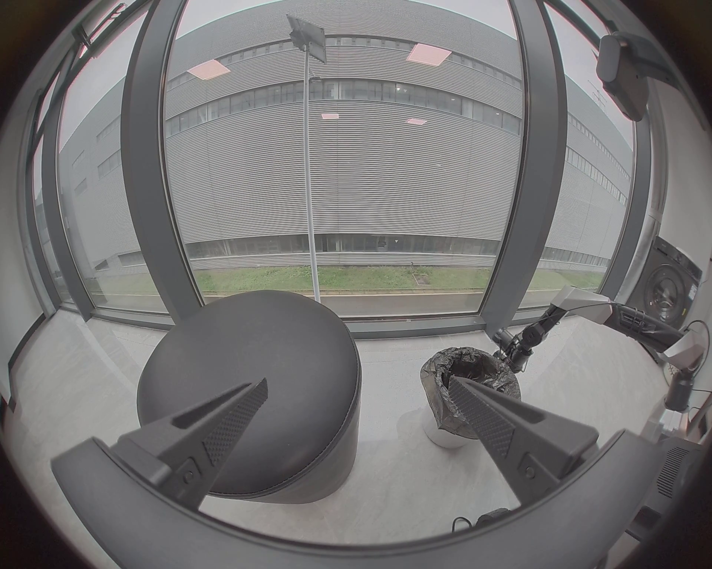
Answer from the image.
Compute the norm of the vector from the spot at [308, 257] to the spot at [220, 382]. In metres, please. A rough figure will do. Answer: Somewhere around 0.63m.
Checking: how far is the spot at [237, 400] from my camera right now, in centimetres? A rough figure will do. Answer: Somewhere near 7cm.
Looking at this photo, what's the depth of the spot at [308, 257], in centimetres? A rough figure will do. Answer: The spot at [308, 257] sits about 77cm away.
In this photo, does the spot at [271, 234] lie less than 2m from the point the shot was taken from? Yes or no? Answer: yes
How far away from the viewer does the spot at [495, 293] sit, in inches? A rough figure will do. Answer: It's roughly 31in from the lens.
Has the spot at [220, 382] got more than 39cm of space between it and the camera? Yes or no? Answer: no
